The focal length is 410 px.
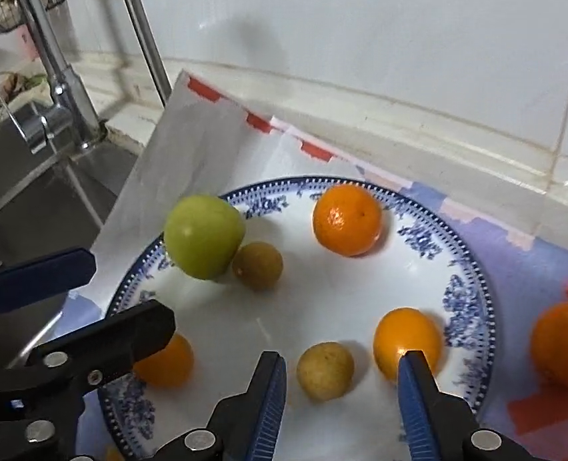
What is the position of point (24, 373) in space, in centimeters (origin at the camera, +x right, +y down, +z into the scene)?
(-7.2, 3.7, 9.1)

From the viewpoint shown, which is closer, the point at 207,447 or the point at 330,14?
the point at 207,447

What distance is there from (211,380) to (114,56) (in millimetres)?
491

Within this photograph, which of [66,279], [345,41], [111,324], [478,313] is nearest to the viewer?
[111,324]

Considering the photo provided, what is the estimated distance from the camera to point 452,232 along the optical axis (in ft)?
0.744

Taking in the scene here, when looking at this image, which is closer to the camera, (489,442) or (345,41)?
(489,442)

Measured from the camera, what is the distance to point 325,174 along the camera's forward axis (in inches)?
11.10

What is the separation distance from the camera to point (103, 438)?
0.631ft

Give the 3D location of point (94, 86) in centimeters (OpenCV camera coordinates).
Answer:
(-30.9, -23.1, 58.2)

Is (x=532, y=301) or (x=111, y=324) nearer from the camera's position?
(x=111, y=324)

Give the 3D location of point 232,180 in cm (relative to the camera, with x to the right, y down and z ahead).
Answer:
(-3.8, -3.6, 29.8)

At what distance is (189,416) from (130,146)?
34.0 cm

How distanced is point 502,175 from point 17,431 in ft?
0.810

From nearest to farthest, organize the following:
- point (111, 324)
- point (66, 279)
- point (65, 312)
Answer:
point (111, 324), point (66, 279), point (65, 312)

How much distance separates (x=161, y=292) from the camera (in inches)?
9.77

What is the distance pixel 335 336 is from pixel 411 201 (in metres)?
0.101

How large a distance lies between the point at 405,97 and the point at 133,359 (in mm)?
215

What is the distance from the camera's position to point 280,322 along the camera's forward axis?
0.222 meters

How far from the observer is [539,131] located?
189mm

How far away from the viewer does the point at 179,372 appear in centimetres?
19.7

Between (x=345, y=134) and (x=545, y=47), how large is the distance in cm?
15.2

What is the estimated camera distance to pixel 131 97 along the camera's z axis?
508 mm

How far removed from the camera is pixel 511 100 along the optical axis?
191 mm
